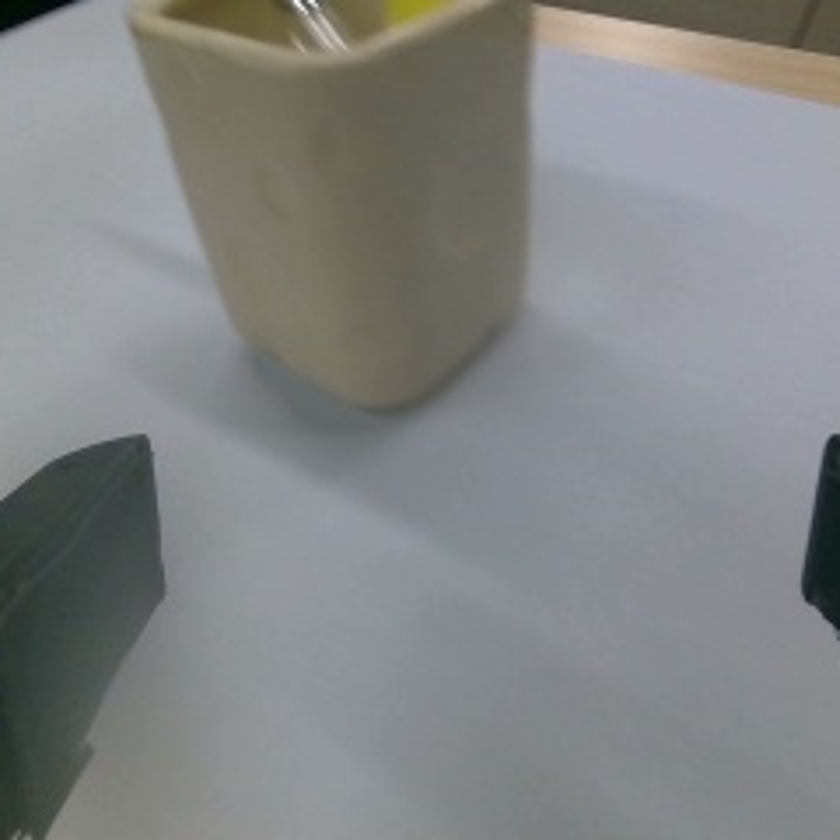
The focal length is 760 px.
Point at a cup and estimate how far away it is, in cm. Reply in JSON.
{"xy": [351, 148], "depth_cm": 16.1}
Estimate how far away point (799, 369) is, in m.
0.228
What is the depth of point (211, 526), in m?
0.209
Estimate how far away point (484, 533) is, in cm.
20.0
